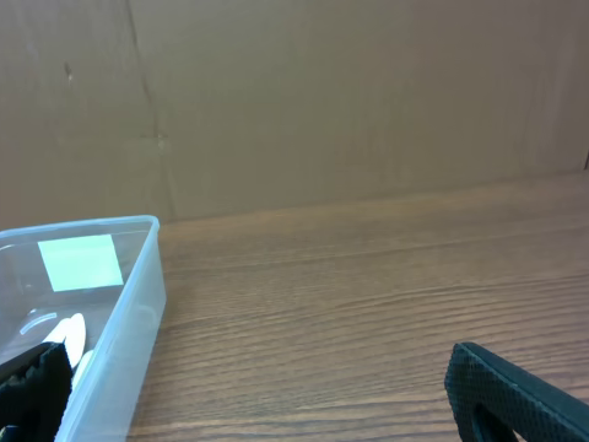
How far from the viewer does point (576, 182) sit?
0.64 metres

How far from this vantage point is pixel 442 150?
0.63m

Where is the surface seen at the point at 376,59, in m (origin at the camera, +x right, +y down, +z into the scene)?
(0.110, -0.222, 0.559)

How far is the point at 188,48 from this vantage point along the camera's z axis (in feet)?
1.69

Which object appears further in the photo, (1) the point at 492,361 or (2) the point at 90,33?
(2) the point at 90,33

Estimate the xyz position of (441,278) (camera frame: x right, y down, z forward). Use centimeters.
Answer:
(15.4, 6.0, 43.9)

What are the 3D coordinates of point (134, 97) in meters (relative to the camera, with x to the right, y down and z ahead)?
(-0.223, -0.172, 0.532)

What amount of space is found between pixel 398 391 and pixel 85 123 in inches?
20.22

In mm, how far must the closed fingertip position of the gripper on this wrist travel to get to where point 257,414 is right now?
232

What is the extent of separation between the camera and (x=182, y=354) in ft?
1.17

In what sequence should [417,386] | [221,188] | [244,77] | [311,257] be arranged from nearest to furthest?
[417,386]
[311,257]
[244,77]
[221,188]

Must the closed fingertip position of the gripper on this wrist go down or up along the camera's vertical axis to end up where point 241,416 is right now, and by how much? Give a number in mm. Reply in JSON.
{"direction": "down", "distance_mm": 113}

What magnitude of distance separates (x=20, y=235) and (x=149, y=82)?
26.3 cm

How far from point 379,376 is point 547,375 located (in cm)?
12.3

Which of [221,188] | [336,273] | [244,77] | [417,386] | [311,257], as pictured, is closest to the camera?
[417,386]

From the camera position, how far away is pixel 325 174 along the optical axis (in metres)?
0.62

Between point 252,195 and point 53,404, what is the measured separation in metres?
0.54

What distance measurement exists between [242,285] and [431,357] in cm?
20.8

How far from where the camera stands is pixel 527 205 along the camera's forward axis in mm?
578

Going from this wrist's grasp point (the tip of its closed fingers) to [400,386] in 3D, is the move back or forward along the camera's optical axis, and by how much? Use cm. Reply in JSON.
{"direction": "forward", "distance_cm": 22.1}

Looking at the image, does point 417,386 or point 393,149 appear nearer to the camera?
point 417,386

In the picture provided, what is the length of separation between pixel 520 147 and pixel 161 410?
0.62 meters

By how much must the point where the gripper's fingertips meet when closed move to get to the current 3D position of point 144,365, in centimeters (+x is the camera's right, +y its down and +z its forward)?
(-12.0, 9.1, 23.9)

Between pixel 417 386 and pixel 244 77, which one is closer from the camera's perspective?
pixel 417 386

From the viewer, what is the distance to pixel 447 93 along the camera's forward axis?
594 millimetres

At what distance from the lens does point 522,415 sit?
0.242 feet

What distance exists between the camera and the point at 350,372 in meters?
0.33
